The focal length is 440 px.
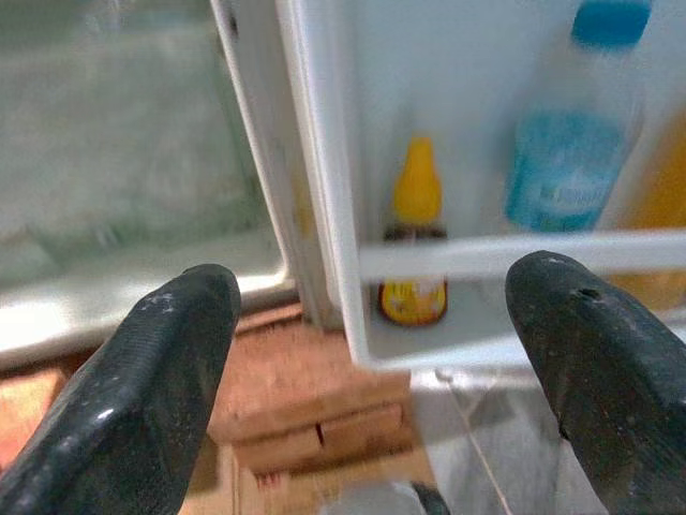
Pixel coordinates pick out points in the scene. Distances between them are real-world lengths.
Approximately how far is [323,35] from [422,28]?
0.294 feet

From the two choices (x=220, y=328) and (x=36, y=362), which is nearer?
(x=220, y=328)

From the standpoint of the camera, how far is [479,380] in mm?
649

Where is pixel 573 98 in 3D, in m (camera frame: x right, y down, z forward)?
(0.119, -0.083, 0.225)

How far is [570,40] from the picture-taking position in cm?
21.9

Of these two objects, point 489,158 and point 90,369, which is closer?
point 90,369

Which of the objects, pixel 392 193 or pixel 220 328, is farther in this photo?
pixel 392 193

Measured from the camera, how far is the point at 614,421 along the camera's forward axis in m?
0.064

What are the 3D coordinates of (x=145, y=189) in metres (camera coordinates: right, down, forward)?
(-0.200, -0.069, 0.437)

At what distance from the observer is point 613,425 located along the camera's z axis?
0.064 meters

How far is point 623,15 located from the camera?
0.193 metres

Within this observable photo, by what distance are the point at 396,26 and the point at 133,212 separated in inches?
13.62

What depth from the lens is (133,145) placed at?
402 millimetres

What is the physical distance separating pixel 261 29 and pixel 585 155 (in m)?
0.188

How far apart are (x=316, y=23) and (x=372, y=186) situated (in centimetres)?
14.2

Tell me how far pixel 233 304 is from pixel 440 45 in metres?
0.194

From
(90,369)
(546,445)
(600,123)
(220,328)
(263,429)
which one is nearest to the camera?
(90,369)

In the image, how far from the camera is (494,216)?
0.957ft

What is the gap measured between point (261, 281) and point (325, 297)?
0.080m

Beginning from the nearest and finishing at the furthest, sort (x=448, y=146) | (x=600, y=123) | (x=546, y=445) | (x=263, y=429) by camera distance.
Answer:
(x=600, y=123)
(x=448, y=146)
(x=263, y=429)
(x=546, y=445)

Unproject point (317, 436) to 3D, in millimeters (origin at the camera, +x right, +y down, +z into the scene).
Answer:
(-29, 194, 473)

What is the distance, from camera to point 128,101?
37.2 centimetres

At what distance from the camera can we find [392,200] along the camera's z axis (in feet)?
0.923
